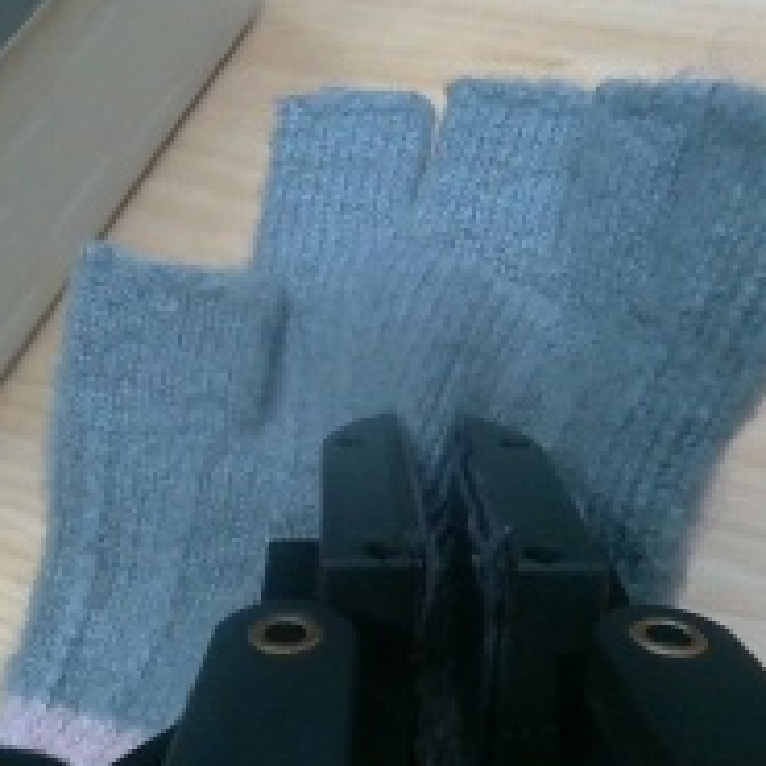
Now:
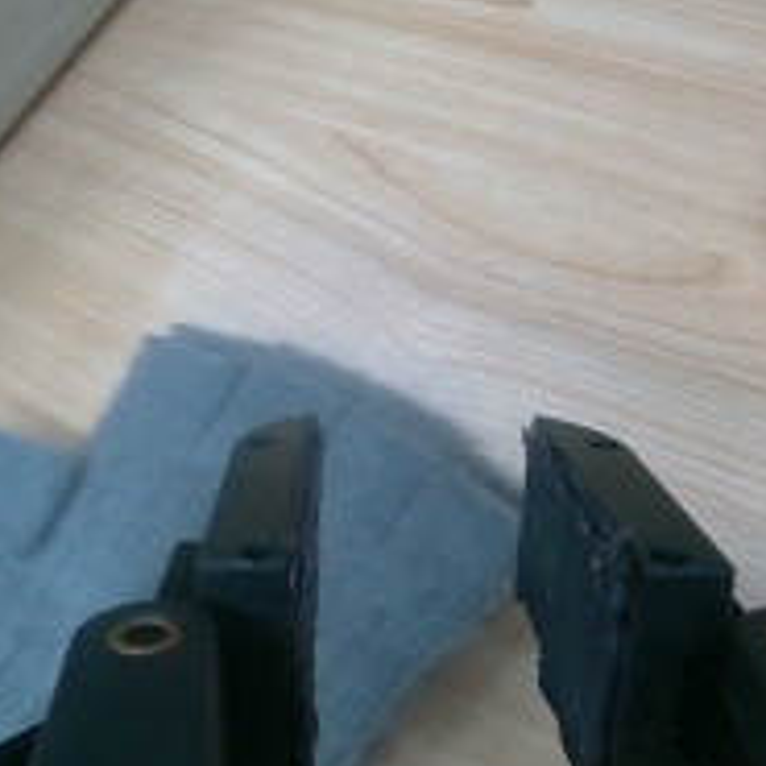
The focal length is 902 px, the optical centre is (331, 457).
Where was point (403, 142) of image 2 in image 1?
hidden
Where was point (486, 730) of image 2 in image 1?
hidden
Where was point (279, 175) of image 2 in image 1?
hidden
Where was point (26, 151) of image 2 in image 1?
[146, 207]
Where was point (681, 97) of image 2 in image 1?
hidden
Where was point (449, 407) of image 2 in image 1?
hidden
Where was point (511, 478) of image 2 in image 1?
hidden
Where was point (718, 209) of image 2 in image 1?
hidden
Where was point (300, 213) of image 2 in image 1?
hidden
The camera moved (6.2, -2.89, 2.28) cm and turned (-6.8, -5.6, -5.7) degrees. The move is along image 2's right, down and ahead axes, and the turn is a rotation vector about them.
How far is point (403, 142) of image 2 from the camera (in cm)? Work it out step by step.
Match in image 1: hidden, so can't triangulate
Estimated depth ≈ 22.1 cm
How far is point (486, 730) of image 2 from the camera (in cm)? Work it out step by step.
Match in image 1: hidden, so can't triangulate
Estimated depth ≈ 16.2 cm
